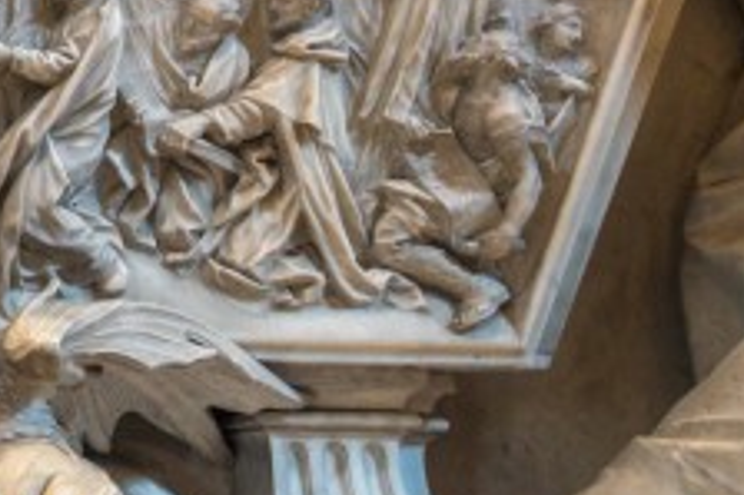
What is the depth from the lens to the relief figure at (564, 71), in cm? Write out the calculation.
Edge pixels: (564, 2), (552, 158)
Physical size across the view ≈ 18.4 cm
Size in pixels = √((564 - 552)² + (158 - 2)²) = 156 px
Focal length ≈ 3030 px
Depth = focal length · physical size / size in pixels = 3030 · 18.4 / 156 = 357.4 cm
